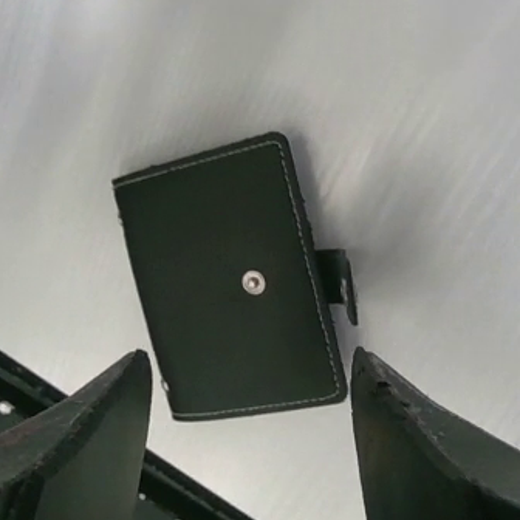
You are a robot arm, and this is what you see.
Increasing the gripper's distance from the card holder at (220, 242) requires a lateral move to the right.
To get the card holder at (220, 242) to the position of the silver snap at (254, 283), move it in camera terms 1.3 cm right, 1.6 cm down and 0.1 cm back.
